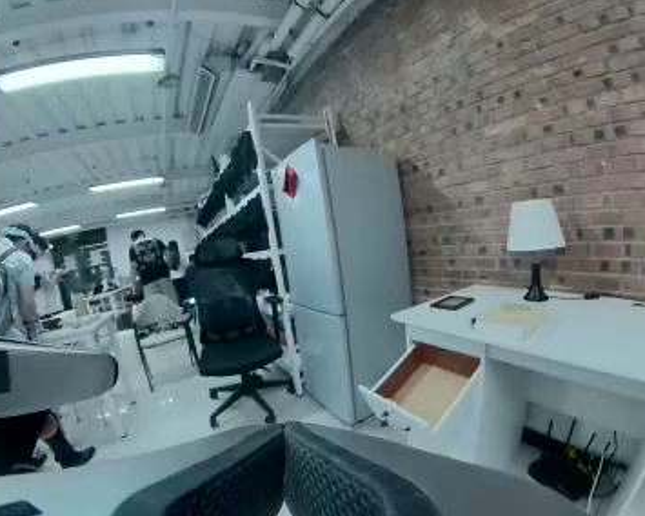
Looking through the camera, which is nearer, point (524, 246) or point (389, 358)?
point (524, 246)

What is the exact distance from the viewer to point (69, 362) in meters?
0.10

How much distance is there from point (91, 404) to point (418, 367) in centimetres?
259.3

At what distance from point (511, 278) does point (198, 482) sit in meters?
1.42

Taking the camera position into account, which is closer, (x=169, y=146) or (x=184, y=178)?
(x=169, y=146)

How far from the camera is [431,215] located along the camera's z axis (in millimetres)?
1494

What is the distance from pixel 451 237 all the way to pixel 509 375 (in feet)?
2.48

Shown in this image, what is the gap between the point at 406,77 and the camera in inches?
56.58

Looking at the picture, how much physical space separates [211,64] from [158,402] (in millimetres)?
2890

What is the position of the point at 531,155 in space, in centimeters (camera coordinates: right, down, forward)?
(87.1, -43.9, 100.3)

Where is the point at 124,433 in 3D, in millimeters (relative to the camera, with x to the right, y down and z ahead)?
(-1326, 1173, 1350)

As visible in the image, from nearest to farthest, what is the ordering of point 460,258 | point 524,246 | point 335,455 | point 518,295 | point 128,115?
point 335,455
point 524,246
point 518,295
point 460,258
point 128,115

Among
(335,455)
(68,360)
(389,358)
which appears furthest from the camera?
(389,358)

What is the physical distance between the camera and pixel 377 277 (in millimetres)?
1460

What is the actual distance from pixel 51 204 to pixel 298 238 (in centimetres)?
517.8

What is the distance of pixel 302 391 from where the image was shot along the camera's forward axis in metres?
1.82

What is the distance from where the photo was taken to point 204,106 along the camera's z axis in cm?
248.2

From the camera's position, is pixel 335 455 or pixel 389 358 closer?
pixel 335 455

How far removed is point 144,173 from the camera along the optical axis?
4.22 meters

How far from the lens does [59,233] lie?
3648mm

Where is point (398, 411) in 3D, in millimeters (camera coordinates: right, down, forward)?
(242, 460, 754)

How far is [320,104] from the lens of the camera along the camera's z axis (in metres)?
2.15

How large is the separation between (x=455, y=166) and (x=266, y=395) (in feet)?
6.25
